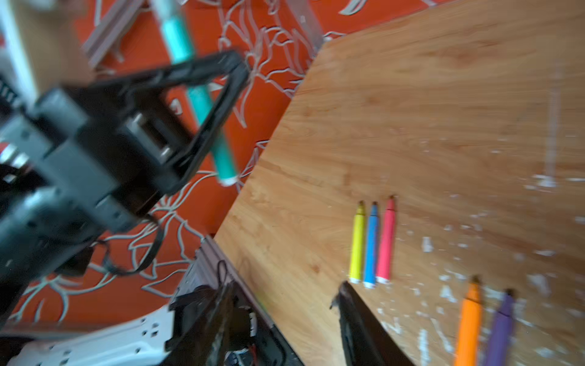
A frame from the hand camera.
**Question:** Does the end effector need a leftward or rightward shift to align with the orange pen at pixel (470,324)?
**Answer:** Right.

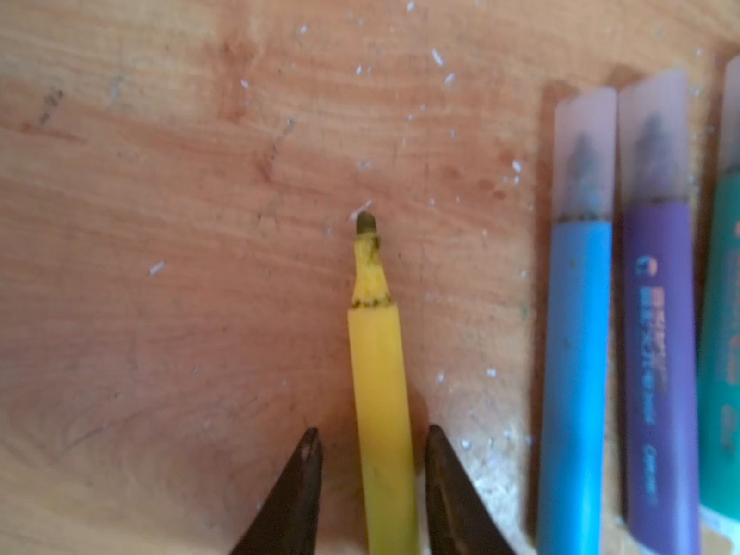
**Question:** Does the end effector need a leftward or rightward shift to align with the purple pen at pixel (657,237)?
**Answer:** Right.

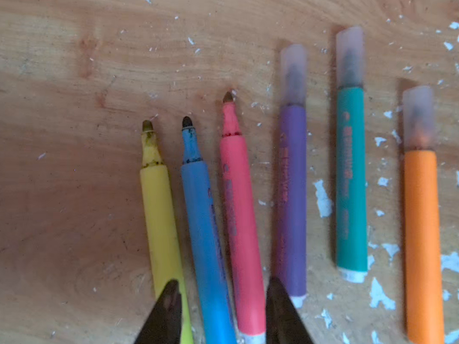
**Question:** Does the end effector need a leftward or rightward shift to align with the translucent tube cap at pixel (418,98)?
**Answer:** Right.

